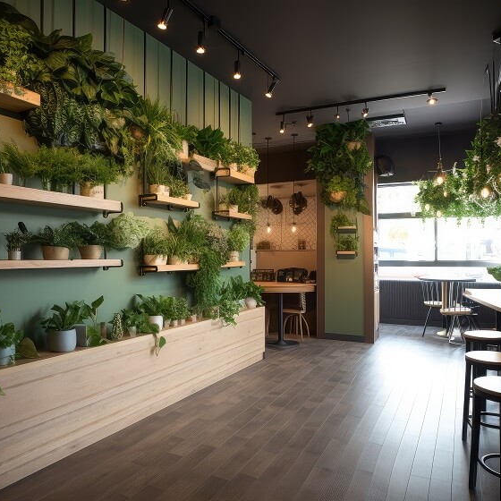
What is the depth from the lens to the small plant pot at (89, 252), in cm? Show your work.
Edge pixels: (78, 249), (103, 249)
Real size parallel to the image plane ≈ 18.4 cm
Size in pixels = 103 − 78 = 25 px
Focal length ≈ 440 px
Distance = focal length × real size ÷ size in pixels = 440 × 18.4 ÷ 25 = 323.8 cm
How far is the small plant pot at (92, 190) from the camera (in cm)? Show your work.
Edge pixels: (80, 188), (104, 192)
Real size parallel to the image plane ≈ 17.9 cm
Size in pixels = √((104 − 80)² + (192 − 188)²) = 24 px
Distance = focal length × real size ÷ size in pixels = 440 × 17.9 ÷ 24 = 328.2 cm
